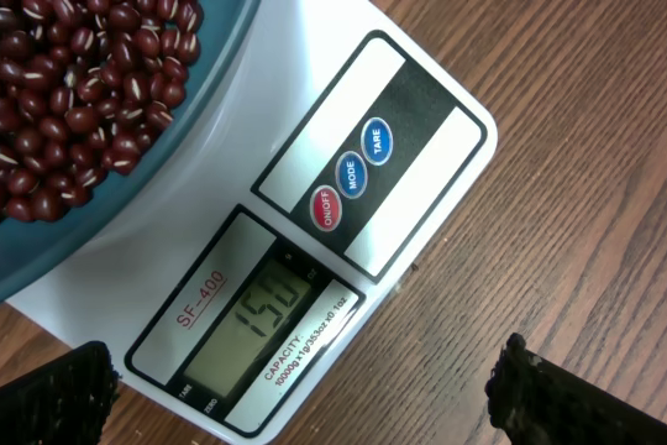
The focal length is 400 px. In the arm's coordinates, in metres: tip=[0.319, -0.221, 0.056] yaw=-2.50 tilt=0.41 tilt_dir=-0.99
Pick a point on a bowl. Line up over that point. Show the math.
Bowl: at (20, 247)
Spot straight below the gripper: (305, 312)
Error right in the picture ≈ -0.068 m
Error up in the picture ≈ 0.028 m
Picture right, in the arm's axes = (cos(yaw), sin(yaw)) = (cos(-2.50), sin(-2.50)) = (-0.801, -0.598)
Picture up, in the arm's axes = (-sin(yaw), cos(yaw)) = (0.598, -0.801)
Move = error right · picture right + error up · picture up = -0.068 · (-0.801, -0.598) + 0.028 · (0.598, -0.801) = (0.071, 0.018) m
New position = tip + move = (0.319, -0.221) + (0.071, 0.018) = (0.390, -0.203) m
Length of the move = √(0.071² + 0.018²) = 0.073 m
Lined up to begin with (within 0.02 m)? 0.073 ≥ 0.02, so no
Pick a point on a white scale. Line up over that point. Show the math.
White scale: at (226, 286)
Spot straight below the gripper: (305, 312)
Error right in the picture ≈ -0.027 m
Error up in the picture ≈ 0.010 m
Picture right, in the arm's axes = (cos(yaw), sin(yaw)) = (cos(-2.50), sin(-2.50)) = (-0.801, -0.598)
Picture up, in the arm's axes = (-sin(yaw), cos(yaw)) = (0.598, -0.801)
Move = error right · picture right + error up · picture up = -0.027 · (-0.801, -0.598) + 0.010 · (0.598, -0.801) = (0.028, 0.008) m
New position = tip + move = (0.319, -0.221) + (0.028, 0.008) = (0.347, -0.213) m
Length of the move = √(0.028² + 0.008²) = 0.029 m
Lined up to begin with (within 0.02 m)? 0.029 ≥ 0.02, so no
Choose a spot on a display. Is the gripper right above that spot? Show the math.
Display: at (276, 292)
Spot straight below the gripper: (305, 312)
Error right in the picture ≈ -0.010 m
Error up in the picture ≈ 0.008 m
Picture right, in the arm's axes = (cos(yaw), sin(yaw)) = (cos(-2.50), sin(-2.50)) = (-0.801, -0.598)
Picture up, in the arm's axes = (-sin(yaw), cos(yaw)) = (0.598, -0.801)
Move = error right · picture right + error up · picture up = -0.010 · (-0.801, -0.598) + 0.008 · (0.598, -0.801) = (0.013, 0.000) m
New position = tip + move = (0.319, -0.221) + (0.013, 0.000) = (0.332, -0.221) m
Length of the move = √(0.013² + 0.000²) = 0.013 m
Lined up (within 0.02 m)? 0.013 < 0.02, so yes
